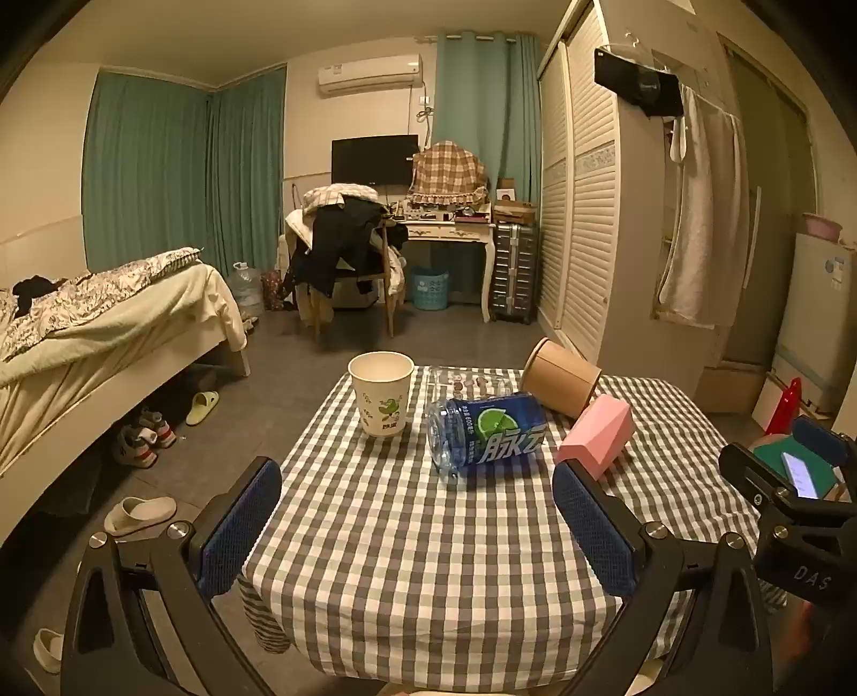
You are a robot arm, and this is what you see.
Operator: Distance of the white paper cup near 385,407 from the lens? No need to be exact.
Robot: approx. 34 centimeters
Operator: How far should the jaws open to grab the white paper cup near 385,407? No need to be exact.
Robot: approx. 6 centimeters
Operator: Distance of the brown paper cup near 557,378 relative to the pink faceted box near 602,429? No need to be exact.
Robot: approx. 10 centimeters
